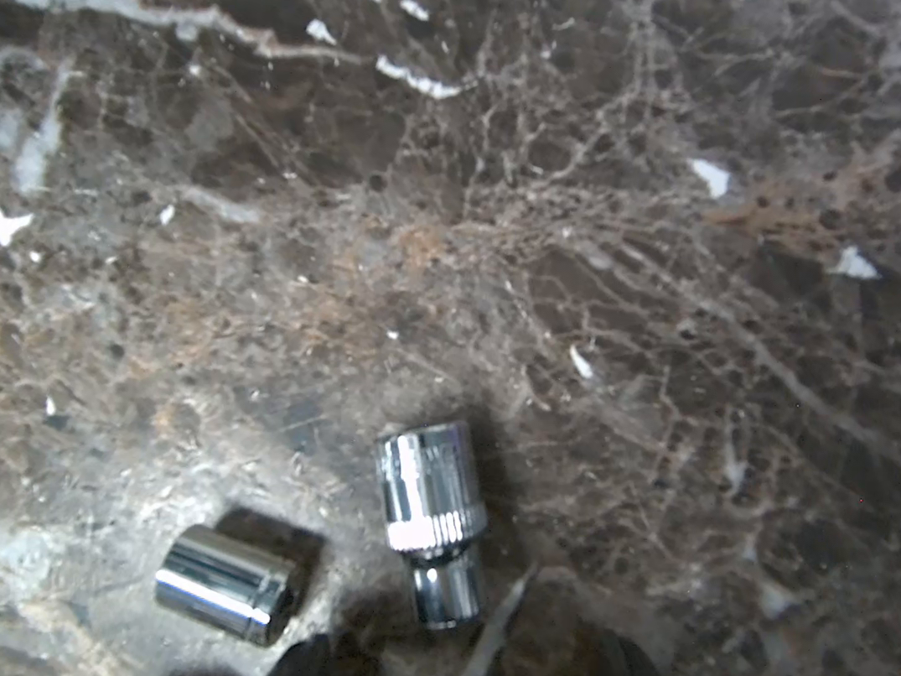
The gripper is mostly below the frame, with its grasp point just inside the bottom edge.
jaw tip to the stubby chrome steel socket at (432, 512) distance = 26 mm
